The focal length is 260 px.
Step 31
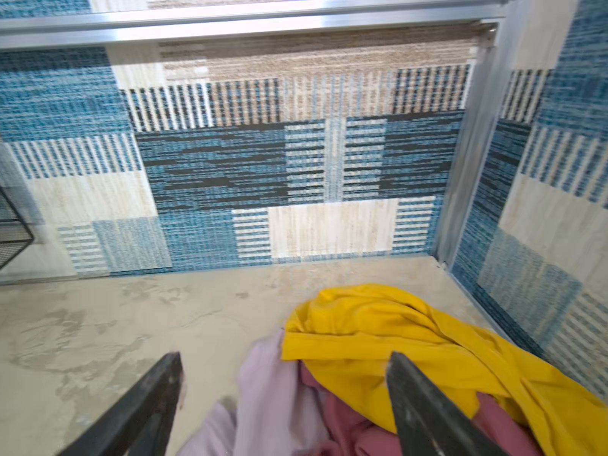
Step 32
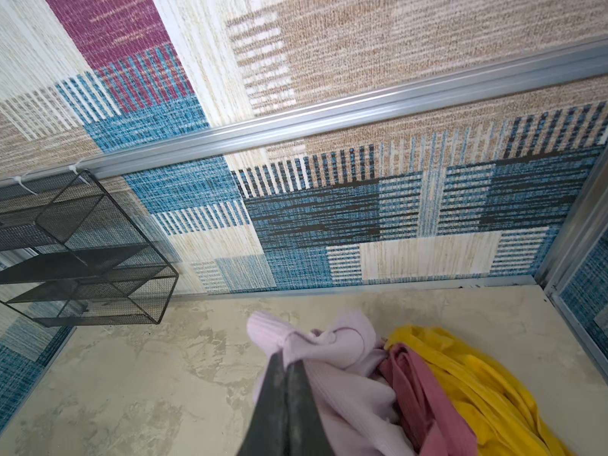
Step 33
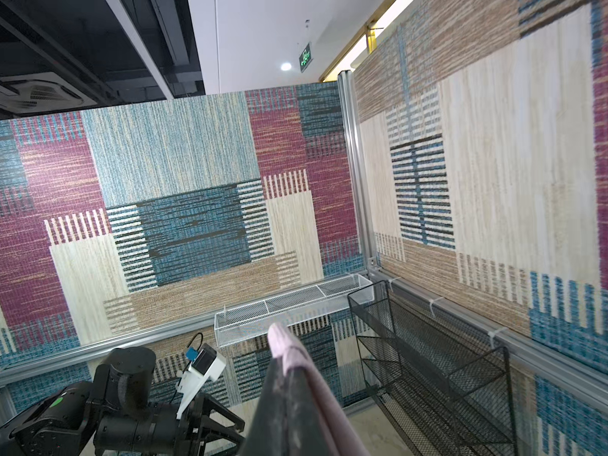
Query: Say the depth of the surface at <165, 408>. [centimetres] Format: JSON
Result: {"answer_cm": 37.1}
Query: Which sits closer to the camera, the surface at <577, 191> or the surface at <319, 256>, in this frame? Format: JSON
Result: {"answer": "surface at <577, 191>"}
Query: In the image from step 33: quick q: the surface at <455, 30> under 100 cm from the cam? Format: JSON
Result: {"answer": true}
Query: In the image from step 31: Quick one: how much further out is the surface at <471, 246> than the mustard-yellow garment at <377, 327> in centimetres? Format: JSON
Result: {"answer_cm": 22.4}
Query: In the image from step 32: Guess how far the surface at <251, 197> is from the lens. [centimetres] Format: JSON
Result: {"answer_cm": 48.7}
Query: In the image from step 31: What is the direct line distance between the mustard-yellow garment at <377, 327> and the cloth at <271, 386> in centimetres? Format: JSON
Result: {"answer_cm": 12.5}
